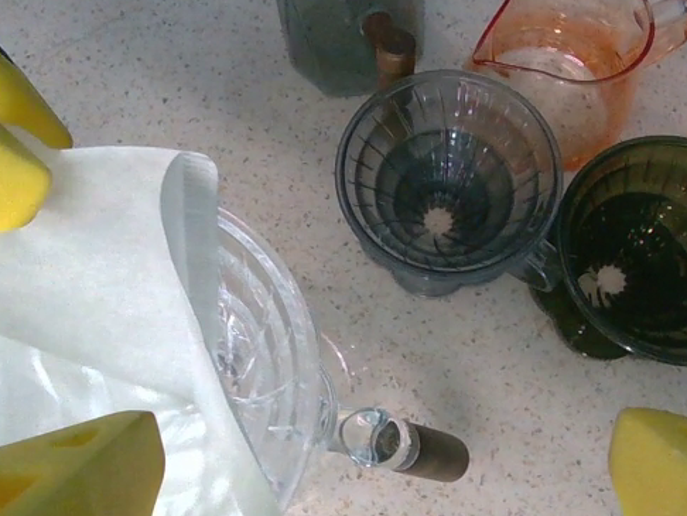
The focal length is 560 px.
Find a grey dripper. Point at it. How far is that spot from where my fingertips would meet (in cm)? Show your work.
Where the fingertips would meet: at (384, 438), depth ≈ 9.3 cm
Grey dripper: at (445, 178), depth ≈ 31.8 cm
Forward = object depth − fingertip depth = 31.8 − 9.3 = 22.5 cm
Right of the fingertips ≈ 3.8 cm
Down from the fingertips ≈ -6.6 cm
Total distance = √(forward² + right² + down²) = √(22.5² + 3.8² + (-6.6)²) = 23.8 cm
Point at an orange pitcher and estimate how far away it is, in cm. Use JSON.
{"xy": [573, 30], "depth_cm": 34.2}
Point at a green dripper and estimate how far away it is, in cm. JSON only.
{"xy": [672, 243], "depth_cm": 29.4}
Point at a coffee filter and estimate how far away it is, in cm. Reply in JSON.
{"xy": [79, 286], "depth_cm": 13.8}
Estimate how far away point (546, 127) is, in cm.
26.1
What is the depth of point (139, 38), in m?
0.38
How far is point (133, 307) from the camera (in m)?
0.14
